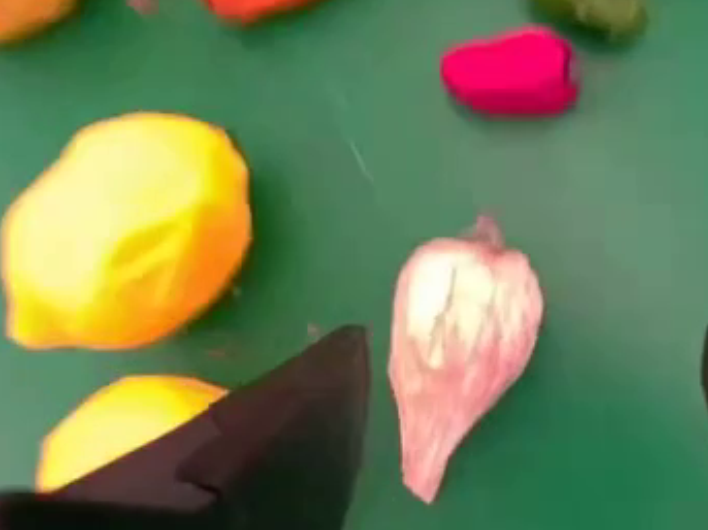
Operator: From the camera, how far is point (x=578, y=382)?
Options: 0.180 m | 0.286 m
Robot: 0.180 m
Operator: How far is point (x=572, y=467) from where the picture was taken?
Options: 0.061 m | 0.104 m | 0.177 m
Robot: 0.177 m
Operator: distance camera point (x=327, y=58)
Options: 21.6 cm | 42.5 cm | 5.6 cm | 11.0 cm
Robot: 21.6 cm
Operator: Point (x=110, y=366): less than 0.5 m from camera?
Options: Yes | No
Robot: Yes
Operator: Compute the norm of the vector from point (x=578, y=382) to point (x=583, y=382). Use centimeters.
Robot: 0.1 cm
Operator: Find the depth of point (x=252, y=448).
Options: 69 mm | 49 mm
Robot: 69 mm
